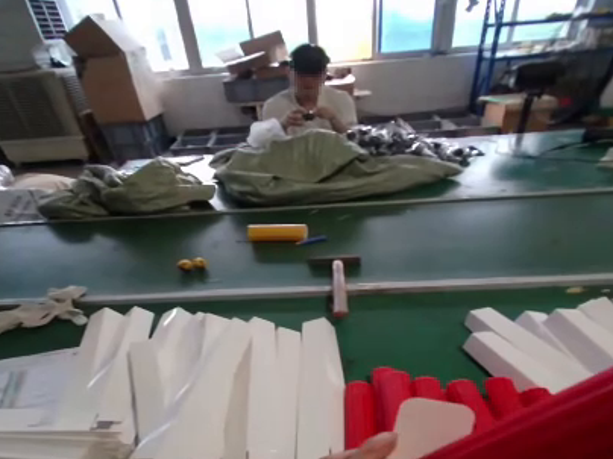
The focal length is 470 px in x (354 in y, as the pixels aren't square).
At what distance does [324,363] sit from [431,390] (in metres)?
0.19

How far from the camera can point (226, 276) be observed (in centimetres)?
115.6

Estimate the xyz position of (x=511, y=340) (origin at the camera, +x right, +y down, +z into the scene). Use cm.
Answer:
(33.9, 24.6, 75.0)

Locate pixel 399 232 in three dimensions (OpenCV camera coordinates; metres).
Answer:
(0.276, 0.025, 1.441)

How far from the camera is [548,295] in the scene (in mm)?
1010

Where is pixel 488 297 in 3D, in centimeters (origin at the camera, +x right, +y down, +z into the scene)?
(38.8, 19.9, 99.3)

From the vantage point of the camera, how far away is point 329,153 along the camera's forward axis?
173.5 cm

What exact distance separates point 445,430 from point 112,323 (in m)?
0.79

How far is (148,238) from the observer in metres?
1.55

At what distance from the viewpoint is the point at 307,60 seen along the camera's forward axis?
2.33 meters

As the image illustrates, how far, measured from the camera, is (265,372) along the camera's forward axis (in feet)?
2.24

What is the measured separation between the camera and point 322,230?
1451mm

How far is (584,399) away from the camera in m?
0.17

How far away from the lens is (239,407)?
617 millimetres
